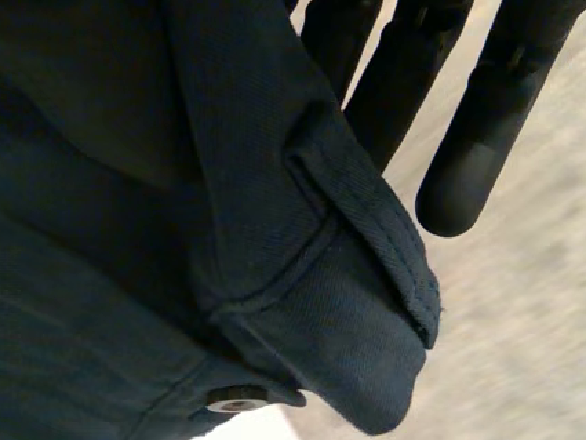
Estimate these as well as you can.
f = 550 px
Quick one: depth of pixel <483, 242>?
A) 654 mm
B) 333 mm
A)

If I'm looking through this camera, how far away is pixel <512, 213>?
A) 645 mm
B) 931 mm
A)

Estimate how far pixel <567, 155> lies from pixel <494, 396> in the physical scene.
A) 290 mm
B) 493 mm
A)

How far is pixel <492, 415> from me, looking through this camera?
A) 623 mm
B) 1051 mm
A)

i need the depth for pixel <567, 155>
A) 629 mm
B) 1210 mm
A)

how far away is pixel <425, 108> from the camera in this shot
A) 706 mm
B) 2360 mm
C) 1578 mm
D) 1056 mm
A)

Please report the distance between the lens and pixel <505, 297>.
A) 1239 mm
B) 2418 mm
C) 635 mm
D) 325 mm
C)

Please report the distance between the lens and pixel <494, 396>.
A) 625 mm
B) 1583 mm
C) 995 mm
A)

